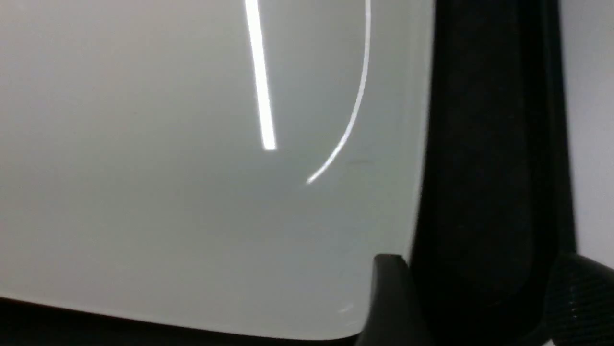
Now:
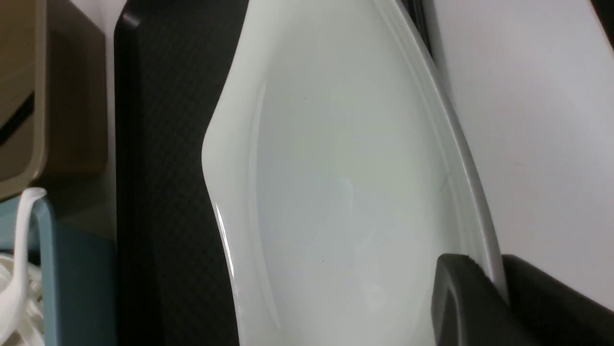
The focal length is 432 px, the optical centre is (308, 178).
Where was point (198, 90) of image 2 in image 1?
out of view
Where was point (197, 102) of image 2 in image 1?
out of view
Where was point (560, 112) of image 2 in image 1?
out of view
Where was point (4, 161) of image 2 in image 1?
out of view
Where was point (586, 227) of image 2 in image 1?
out of view
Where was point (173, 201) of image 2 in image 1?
out of view
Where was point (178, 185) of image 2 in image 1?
out of view
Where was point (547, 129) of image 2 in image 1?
out of view
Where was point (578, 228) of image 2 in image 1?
out of view
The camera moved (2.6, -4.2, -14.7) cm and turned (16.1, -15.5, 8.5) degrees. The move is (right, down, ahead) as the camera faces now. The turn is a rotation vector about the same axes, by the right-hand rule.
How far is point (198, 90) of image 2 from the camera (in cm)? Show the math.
Same point in image 1: out of view, so can't triangulate
Depth by eye: about 41.4 cm
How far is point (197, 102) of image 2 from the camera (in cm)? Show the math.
Same point in image 1: out of view, so can't triangulate
Depth by eye: about 41.3 cm
